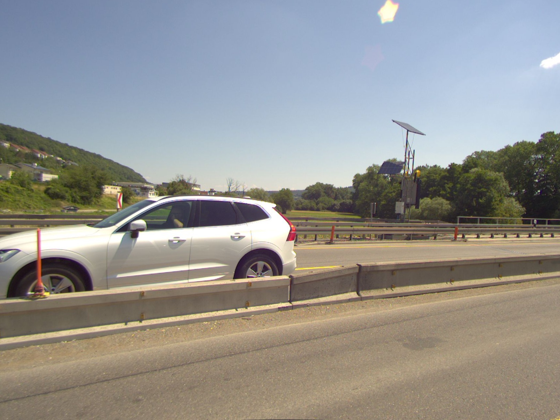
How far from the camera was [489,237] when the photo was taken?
66.0ft

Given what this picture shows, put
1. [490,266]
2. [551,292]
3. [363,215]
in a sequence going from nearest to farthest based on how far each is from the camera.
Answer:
[551,292] → [490,266] → [363,215]

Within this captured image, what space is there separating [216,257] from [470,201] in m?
85.7

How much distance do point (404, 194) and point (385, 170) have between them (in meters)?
2.30

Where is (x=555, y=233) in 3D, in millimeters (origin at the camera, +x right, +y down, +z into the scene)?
(19288, 1623, 23838)

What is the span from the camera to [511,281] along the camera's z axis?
23.6ft

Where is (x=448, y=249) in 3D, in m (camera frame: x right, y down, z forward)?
(6.42, 1.46, 13.07)

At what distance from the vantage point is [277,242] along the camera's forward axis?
19.2 ft

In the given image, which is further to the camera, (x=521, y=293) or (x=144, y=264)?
(x=521, y=293)

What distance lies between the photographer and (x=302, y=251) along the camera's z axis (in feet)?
20.0

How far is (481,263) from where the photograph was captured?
7.05 m

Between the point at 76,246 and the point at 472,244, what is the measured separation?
51.8ft

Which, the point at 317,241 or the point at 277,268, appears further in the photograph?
the point at 317,241

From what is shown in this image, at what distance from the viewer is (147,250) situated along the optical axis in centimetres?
485

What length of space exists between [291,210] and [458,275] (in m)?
3.57

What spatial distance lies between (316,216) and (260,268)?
12111mm

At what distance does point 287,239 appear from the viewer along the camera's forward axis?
19.5 feet

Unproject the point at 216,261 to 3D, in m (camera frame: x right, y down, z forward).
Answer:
(-0.99, 0.77, 5.34)

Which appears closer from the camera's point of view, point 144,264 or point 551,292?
point 144,264

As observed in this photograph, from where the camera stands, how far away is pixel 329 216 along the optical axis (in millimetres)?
17956

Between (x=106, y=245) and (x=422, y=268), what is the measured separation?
5.25 metres

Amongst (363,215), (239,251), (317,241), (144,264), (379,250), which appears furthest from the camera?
(363,215)

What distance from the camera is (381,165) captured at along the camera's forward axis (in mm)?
18702
